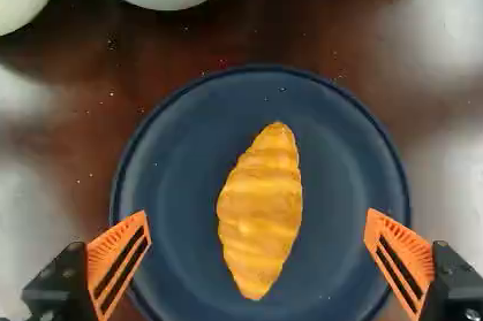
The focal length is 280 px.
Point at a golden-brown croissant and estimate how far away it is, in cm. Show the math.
Position in the image: (261, 209)
Edge pixels: (258, 134), (258, 299)
Size in pixels = 299 - 134 = 165 px
Real size ≈ 12.9 cm
Depth = focal length * real size / size in pixels = 280 * 12.9 / 165 = 21.9 cm
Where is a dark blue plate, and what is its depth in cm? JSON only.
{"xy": [176, 159], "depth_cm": 24.7}
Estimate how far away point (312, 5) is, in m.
0.269
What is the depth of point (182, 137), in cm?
24.8
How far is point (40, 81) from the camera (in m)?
0.267
